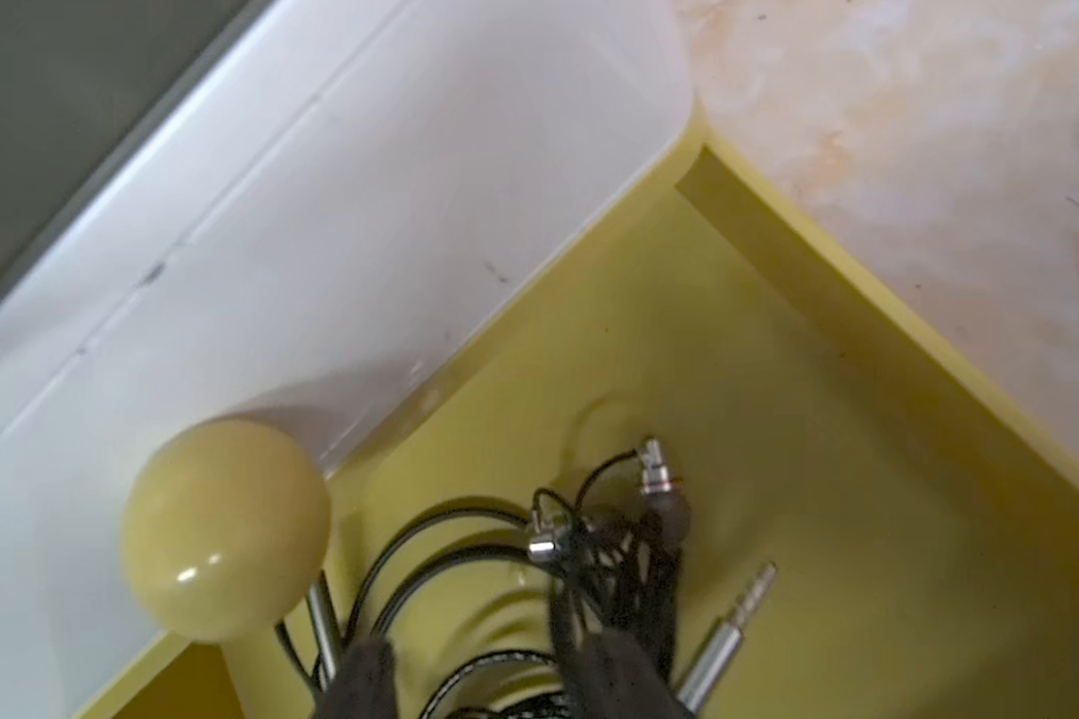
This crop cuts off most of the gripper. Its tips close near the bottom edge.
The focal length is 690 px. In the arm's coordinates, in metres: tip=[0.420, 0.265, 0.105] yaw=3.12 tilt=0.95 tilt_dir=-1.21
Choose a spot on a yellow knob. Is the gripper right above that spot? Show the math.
Yellow knob: pixel (225, 532)
Spot straight below the gripper: (653, 658)
Offset right in the picture ≈ -0.027 m
Offset up in the picture ≈ 0.018 m
Picture right, in the arm's axes = (cos(yaw), sin(yaw)) = (cos(3.12), sin(3.12)) = (-1.000, 0.022)
Picture up, in the arm's axes = (-sin(yaw), cos(yaw)) = (-0.022, -1.000)
Move = offset right × picture right + offset up × picture up = -0.027 × (-1.000, 0.022) + 0.018 × (-0.022, -1.000) = (0.027, -0.019) m
Goal = tip + move = (0.420, 0.265) + (0.027, -0.019) = (0.447, 0.246) m
Length of the move = √(0.027² + (-0.019)²) = 0.033 m
Lined up (within 0.02 m)? 0.033 ≥ 0.02, so no
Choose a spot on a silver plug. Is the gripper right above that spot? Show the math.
Silver plug: pixel (727, 635)
Spot straight below the gripper: (653, 658)
Offset right in the picture ≈ 0.018 m
Offset up in the picture ≈ 0.005 m
Picture right, in the arm's axes = (cos(yaw), sin(yaw)) = (cos(3.12), sin(3.12)) = (-1.000, 0.022)
Picture up, in the arm's axes = (-sin(yaw), cos(yaw)) = (-0.022, -1.000)
Move = offset right × picture right + offset up × picture up = 0.018 × (-1.000, 0.022) + 0.005 × (-0.022, -1.000) = (-0.018, -0.005) m
Goal = tip + move = (0.420, 0.265) + (-0.018, -0.005) = (0.402, 0.260) m
Length of the move = √((-0.018)² + (-0.005)²) = 0.019 m
Lined up (within 0.02 m)? 0.019 < 0.02, so yes
